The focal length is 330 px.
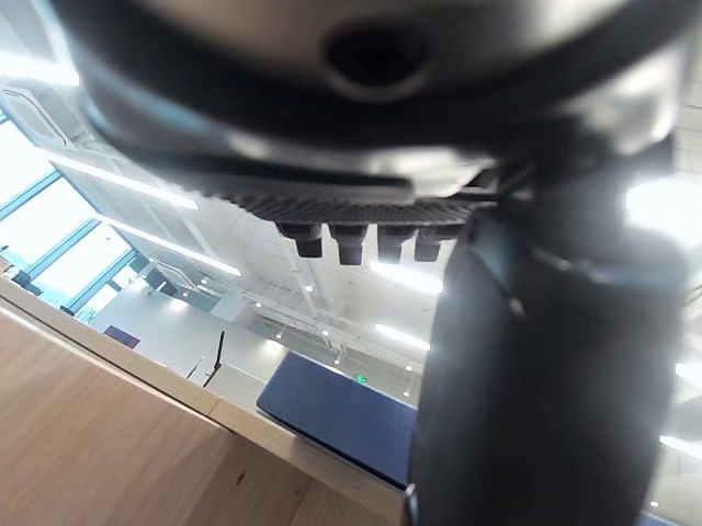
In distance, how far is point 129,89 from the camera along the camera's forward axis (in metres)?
0.043

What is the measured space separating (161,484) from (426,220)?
24.8cm

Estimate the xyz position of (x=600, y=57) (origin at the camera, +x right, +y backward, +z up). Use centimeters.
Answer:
(3.1, -4.2, 2.9)

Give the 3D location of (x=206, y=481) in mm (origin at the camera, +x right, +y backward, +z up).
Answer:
(-118, -243, -149)

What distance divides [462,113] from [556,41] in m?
0.013

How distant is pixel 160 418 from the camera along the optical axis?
20.1cm

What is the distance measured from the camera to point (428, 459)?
56 mm

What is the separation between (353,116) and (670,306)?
46mm

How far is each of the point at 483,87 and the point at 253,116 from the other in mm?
31

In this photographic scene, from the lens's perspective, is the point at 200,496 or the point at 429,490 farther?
the point at 200,496

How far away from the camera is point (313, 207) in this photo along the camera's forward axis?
0.210 feet

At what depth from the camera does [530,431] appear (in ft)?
0.138

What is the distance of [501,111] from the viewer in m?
0.045

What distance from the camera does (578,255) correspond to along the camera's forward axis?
0.134 feet

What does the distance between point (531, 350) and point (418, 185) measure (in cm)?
3.1

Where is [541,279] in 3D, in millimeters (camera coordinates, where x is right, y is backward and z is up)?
(22, -41, 0)

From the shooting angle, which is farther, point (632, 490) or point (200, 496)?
point (200, 496)

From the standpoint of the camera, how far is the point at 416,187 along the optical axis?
55 mm

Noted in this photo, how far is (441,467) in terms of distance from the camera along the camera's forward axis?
0.052 meters

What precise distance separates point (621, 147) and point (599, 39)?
15mm

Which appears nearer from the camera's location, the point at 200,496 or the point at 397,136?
the point at 397,136
